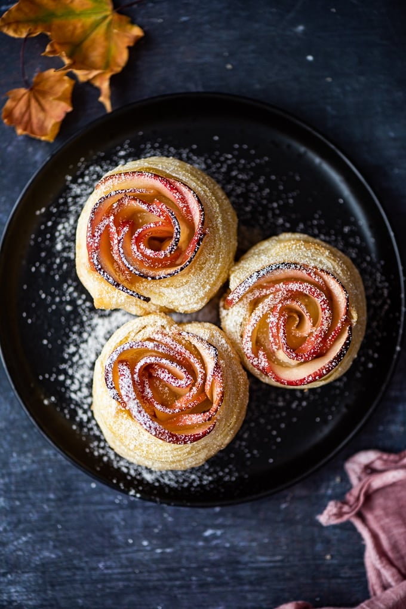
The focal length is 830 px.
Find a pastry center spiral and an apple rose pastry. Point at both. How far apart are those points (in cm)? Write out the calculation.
Pastry center spiral: at (142, 228), depth ≈ 39.1 cm
Apple rose pastry: at (155, 238), depth ≈ 40.3 cm
Difference in the image plane ≈ 0.6 cm
Depth difference = 40.3 - 39.1 = 1.2 cm
Total distance = sqrt(difference in the image plane^2 + depth difference^2) = sqrt(0.6^2 + 1.2^2) = 1.3 cm
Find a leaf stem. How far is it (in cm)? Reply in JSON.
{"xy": [22, 62], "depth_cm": 46.9}
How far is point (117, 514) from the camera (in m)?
0.474
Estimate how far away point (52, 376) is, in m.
0.462
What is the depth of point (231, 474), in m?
0.463
